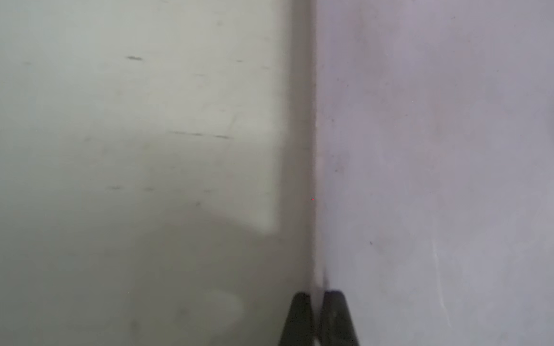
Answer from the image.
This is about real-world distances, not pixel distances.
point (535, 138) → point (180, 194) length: 13.1 cm
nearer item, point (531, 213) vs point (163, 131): Point (163, 131)
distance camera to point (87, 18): 8.8 cm
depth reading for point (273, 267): 10.3 cm
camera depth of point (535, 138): 11.5 cm
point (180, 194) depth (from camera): 9.6 cm
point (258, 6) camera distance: 9.6 cm
